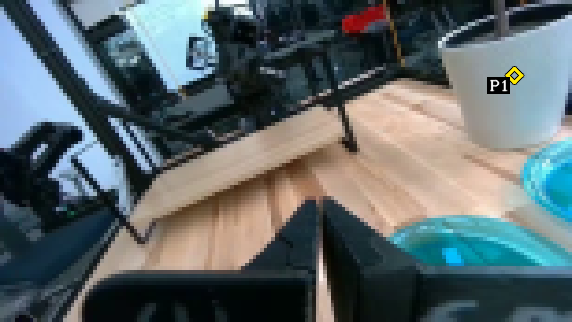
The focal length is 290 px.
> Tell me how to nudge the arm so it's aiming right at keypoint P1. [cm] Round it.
Right by 22 cm, up by 3 cm
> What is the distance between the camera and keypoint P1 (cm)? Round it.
30 cm
